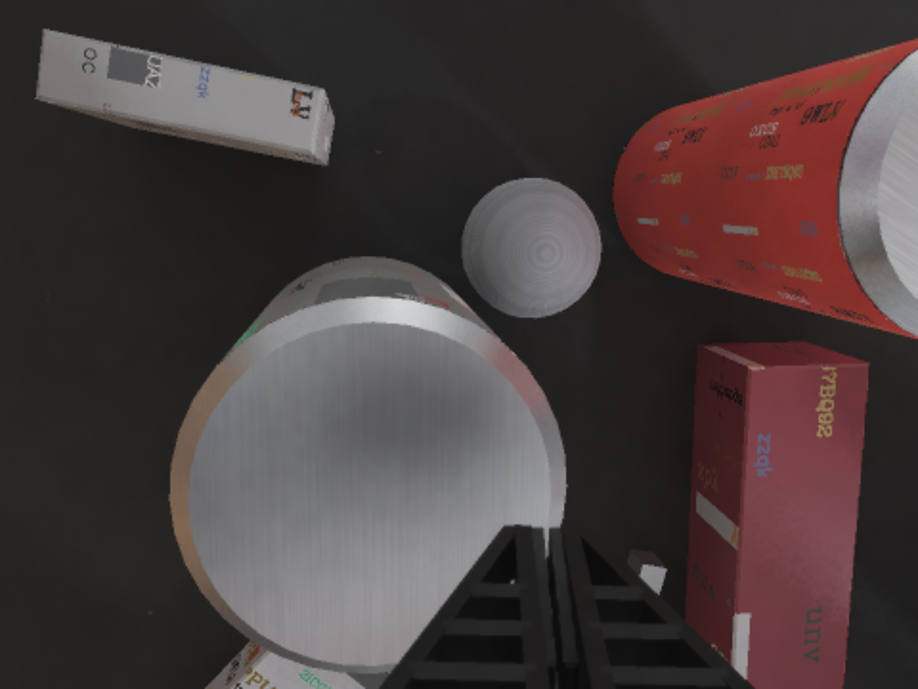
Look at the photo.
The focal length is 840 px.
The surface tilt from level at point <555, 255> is 8°.
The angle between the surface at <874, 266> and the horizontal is 45°.
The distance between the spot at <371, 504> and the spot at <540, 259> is 92mm.
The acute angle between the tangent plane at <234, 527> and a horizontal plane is 0°.
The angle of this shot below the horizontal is 78°.
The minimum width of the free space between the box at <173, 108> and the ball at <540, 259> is 42mm.
